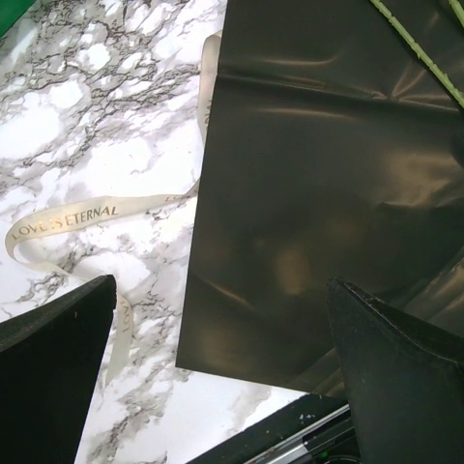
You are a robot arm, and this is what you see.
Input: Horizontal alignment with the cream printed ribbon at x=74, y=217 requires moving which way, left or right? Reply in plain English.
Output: Going by the photo, left.
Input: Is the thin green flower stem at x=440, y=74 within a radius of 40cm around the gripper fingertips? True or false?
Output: True.
